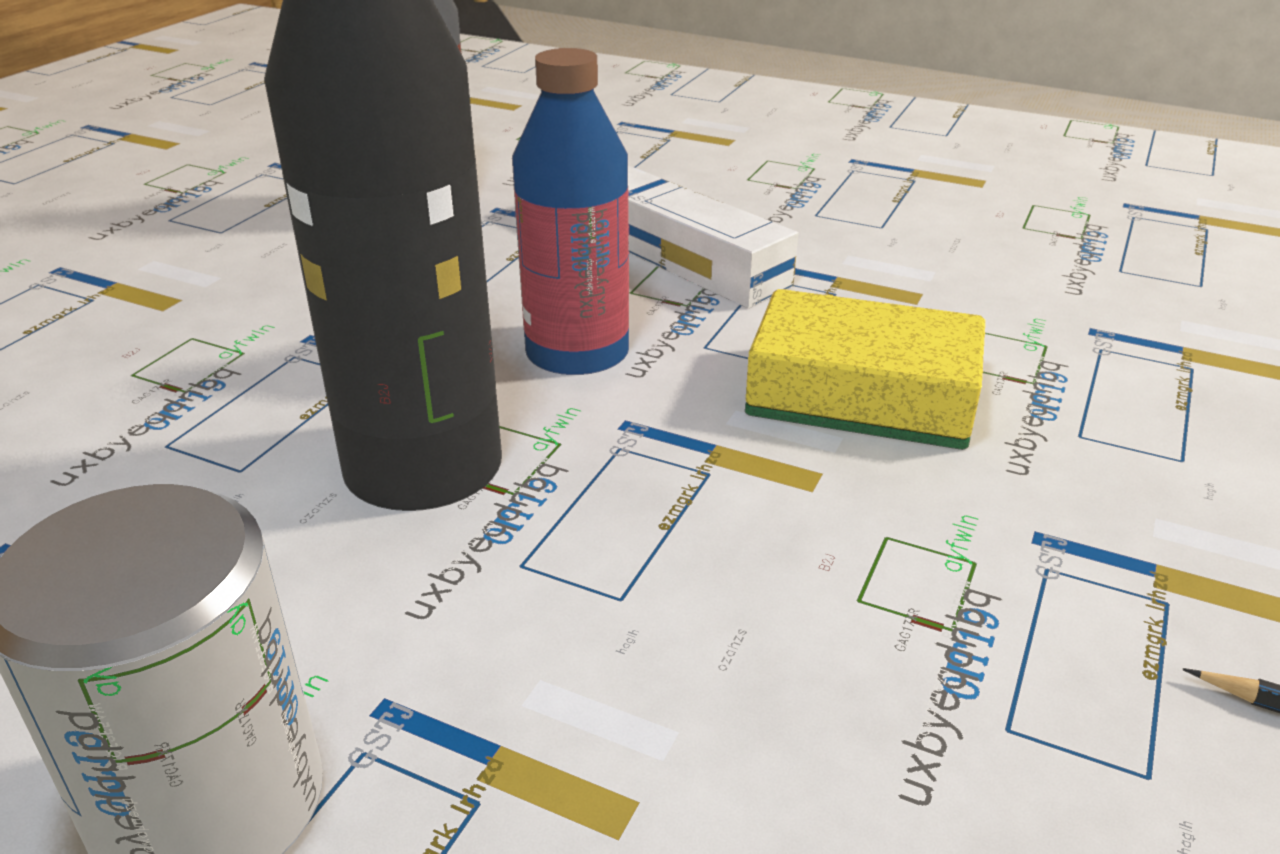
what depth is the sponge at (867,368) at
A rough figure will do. The sponge at (867,368) sits about 516 mm away.
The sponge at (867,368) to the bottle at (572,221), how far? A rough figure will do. Somewhere around 161 mm.
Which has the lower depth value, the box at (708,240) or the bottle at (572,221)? Should be the bottle.
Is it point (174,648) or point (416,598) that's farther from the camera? Point (416,598) is more distant.
